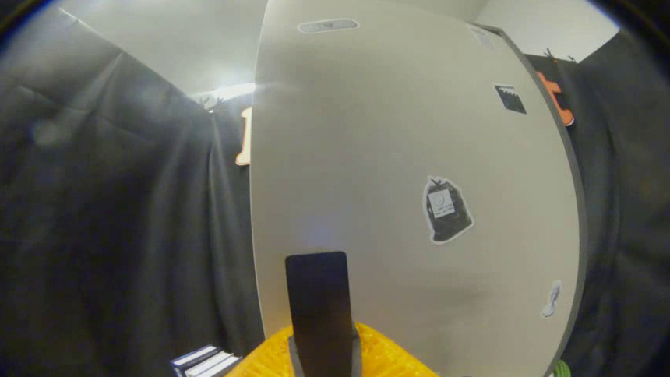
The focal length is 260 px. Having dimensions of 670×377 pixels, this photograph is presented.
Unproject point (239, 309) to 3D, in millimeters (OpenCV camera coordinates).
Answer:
(-375, 528, 835)

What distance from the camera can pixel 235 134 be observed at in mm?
966

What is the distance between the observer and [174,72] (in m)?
0.754

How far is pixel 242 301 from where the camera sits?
84.1cm

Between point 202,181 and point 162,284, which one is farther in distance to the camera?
point 202,181

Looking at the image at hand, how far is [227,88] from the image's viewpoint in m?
0.954

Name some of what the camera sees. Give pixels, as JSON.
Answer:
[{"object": "shoe cabinet door", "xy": [389, 163]}, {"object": "flat black handle", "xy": [319, 334]}]

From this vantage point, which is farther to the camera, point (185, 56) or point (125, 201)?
point (185, 56)

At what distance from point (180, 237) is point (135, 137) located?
439mm

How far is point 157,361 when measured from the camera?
480 millimetres

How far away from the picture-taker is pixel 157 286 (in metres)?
0.627

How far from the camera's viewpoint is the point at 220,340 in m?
0.795

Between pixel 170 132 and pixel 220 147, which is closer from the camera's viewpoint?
pixel 170 132

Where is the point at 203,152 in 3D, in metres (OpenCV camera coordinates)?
(-0.545, -0.189, 0.965)

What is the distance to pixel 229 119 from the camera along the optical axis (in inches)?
38.69

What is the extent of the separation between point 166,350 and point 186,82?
45.31 inches

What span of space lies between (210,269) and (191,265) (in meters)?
0.108

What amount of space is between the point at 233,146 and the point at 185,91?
36.7 centimetres
